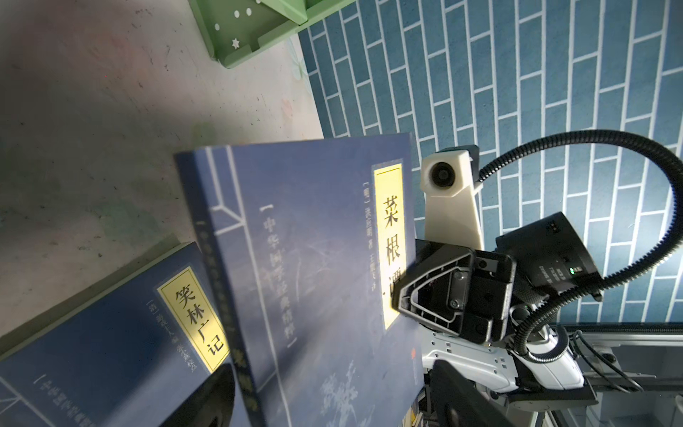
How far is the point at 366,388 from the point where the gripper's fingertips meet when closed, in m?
0.05

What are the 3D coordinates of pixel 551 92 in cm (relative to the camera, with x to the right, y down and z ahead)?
(44.4, -26.7, 48.5)

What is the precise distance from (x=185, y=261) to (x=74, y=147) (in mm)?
99

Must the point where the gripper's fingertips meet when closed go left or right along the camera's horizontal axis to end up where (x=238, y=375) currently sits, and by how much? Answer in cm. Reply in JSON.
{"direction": "left", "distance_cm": 2.8}

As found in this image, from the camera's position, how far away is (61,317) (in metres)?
0.14

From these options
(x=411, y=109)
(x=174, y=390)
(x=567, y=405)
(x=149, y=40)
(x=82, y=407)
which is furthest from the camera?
(x=411, y=109)

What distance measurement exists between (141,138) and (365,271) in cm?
21.3

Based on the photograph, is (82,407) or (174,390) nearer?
(82,407)

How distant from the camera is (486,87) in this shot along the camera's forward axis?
0.52m

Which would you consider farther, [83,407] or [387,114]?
[387,114]

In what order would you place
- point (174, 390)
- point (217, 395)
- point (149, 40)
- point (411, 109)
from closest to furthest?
1. point (217, 395)
2. point (174, 390)
3. point (149, 40)
4. point (411, 109)

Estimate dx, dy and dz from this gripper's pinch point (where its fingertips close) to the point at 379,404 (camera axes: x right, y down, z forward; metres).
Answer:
(0.030, 0.046, 0.052)

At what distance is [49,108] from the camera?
152 mm

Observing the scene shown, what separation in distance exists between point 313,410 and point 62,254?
0.18 m

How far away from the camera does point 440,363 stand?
90 millimetres

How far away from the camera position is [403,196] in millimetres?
150

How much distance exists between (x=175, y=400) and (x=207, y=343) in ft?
0.14

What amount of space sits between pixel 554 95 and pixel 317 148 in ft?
2.12

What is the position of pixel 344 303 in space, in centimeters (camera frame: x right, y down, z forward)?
(0.6, 3.0, 11.1)

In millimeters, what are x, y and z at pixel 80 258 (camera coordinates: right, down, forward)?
(-164, 14, 156)

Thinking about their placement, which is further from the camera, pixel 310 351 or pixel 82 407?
pixel 82 407

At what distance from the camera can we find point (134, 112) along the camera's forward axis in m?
0.20

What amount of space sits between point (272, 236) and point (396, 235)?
9.4 centimetres

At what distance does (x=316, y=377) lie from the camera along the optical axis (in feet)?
0.32

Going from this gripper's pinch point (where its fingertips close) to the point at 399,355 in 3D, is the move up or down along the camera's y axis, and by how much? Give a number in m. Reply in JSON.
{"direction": "down", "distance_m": 0.026}

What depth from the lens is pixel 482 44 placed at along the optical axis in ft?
1.62

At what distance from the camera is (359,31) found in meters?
0.55
